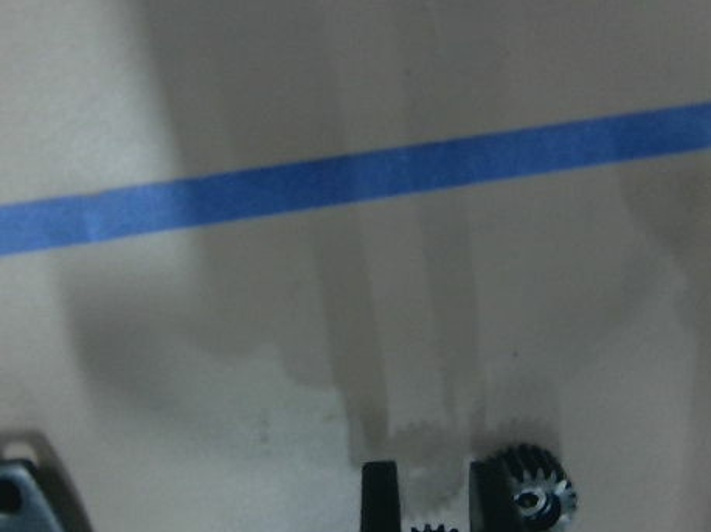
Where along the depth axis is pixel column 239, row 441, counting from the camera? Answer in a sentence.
The depth is 16.2 cm.
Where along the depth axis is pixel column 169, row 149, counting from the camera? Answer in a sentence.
The depth is 13.8 cm.
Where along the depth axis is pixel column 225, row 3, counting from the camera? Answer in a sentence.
The depth is 13.0 cm.
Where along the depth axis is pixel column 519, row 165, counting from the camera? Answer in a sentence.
The depth is 14.7 cm.
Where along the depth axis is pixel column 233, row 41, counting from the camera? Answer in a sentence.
The depth is 13.3 cm.
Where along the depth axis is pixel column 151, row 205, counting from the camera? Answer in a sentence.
The depth is 14.2 cm.
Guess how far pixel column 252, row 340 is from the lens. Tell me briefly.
Close to 15.4 cm.
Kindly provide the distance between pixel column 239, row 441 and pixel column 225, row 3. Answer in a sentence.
My estimate is 9.2 cm.
